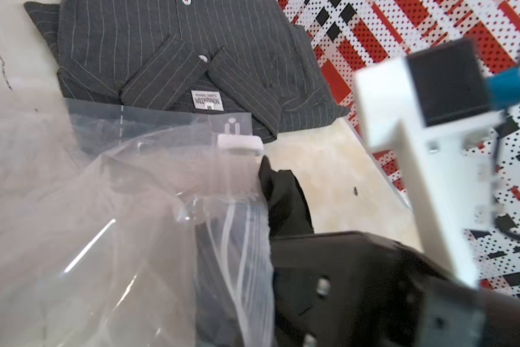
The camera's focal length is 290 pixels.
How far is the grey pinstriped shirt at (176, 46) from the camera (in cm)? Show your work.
Real span ~ 33.3 cm
Edges: (30, 1), (331, 95)
Span in the image = sqrt((331 - 30)**2 + (95 - 1)**2) = 315 px
Distance from the camera = focal length * real span / span in the image = 290 * 33.3 / 315 = 30.7 cm
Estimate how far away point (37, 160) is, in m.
0.22
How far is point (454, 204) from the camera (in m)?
0.11
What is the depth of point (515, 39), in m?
0.34
